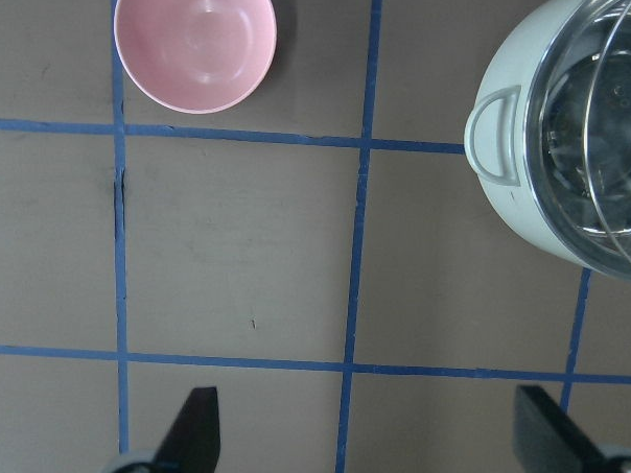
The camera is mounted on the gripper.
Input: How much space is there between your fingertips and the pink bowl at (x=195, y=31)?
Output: 0.392 meters
